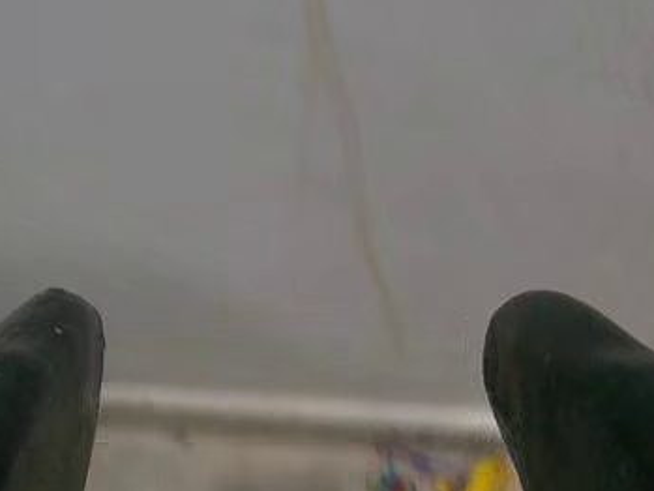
I'd like to know which is nearer the camera: the surface at [381, 235] or the surface at [81, 27].
The surface at [81, 27] is in front.

what is the distance from camera to the surface at [263, 223] minus the distance to the surface at [347, 150]
About 6.1 cm.

Let me know the depth of the surface at [10, 158].
Maybe 38.7 cm.

How far is the surface at [32, 319] from where the picture was taken?
Around 8.6 cm.

Is the surface at [45, 334] at less than 5 cm from the camera?
no

how far between the surface at [10, 158] and the surface at [32, 319]
I get 33.5 cm.

